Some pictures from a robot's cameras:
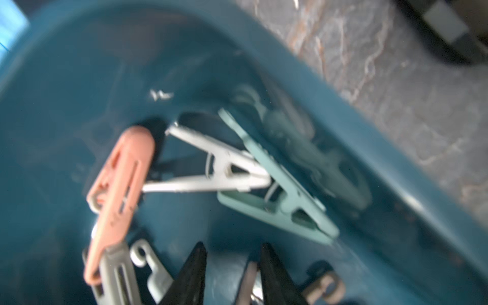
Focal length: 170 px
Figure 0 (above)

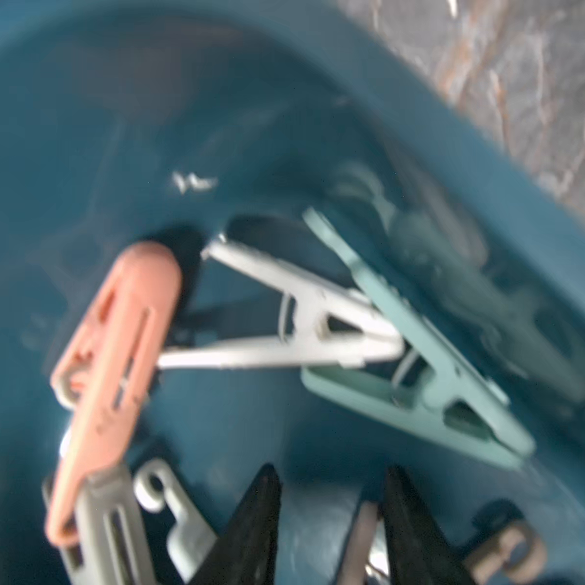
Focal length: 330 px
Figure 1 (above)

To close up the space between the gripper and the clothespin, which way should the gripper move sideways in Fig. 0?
Left
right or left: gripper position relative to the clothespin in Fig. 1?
Right
